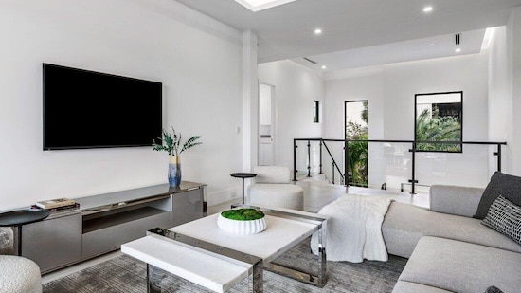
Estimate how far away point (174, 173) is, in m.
3.754
